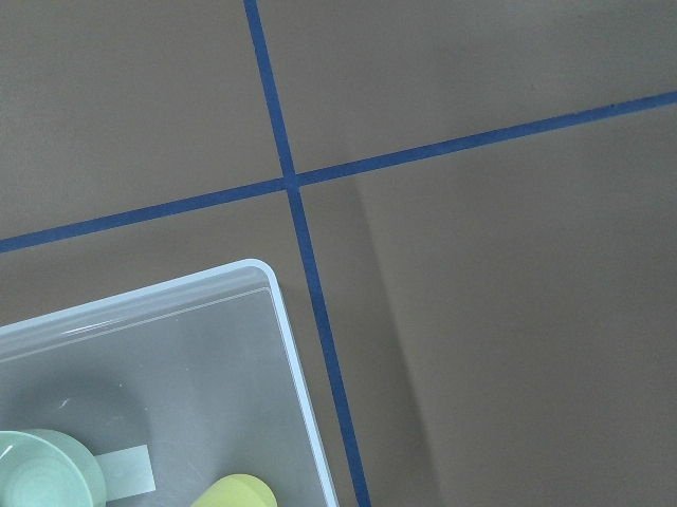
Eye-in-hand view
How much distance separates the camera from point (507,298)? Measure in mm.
~383 mm
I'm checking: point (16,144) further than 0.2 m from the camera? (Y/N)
Y
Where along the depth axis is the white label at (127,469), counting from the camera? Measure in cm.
~36.9 cm
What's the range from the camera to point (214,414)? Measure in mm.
~372 mm
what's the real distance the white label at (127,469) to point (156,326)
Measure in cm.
~10.9 cm
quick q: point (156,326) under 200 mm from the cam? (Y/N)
N
